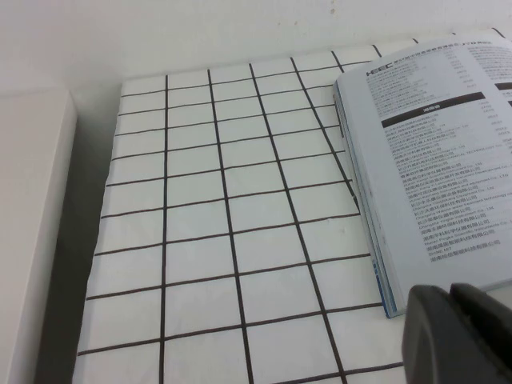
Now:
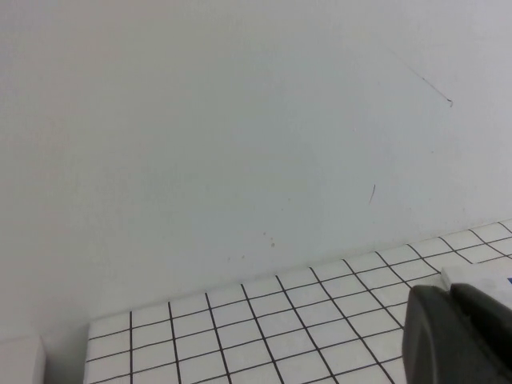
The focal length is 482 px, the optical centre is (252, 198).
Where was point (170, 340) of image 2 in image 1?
[209, 103]
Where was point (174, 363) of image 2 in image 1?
[212, 123]
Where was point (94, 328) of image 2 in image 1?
[128, 87]
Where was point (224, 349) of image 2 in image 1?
[267, 114]
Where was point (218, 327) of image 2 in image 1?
[261, 95]
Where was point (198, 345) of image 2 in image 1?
[238, 109]
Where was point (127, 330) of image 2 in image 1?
[162, 91]
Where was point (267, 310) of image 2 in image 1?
[318, 83]
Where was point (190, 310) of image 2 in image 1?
[232, 78]
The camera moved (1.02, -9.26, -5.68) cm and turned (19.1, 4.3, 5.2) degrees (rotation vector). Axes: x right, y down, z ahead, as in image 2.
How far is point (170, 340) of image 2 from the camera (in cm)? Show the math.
Same point in image 1: (209, 103)
Lens distortion: small
Corrected for the turn = (209, 103) rotated by (-19.1, -4.3, -5.2) degrees = (171, 271)
Disparity in y = 271 - 340 = -69 px
Pixels from centre = 271 - 198 = 73 px
Depth = (focal length × move down - pixels from centre × move ahead) / disparity = (482 × (-9.26) - 73 × (-5.68)) / (-69) = (-4463.32 - (-414.64)) / (-69) = -4048.68 / (-69) = 58.7 cm
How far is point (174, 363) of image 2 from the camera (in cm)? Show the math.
Same point in image 1: (212, 123)
Lens distortion: small
Corrected for the turn = (212, 123) rotated by (-19.1, -4.3, -5.2) degrees = (175, 291)
Disparity in y = 291 - 363 = -72 px
Pixels from centre = 291 - 198 = 93 px
Depth = (focal length × move down - pixels from centre × move ahead) / disparity = (482 × (-9.26) - 93 × (-5.68)) / (-72) = (-4463.32 - (-528.24)) / (-72) = -3935.08 / (-72) = 54.7 cm
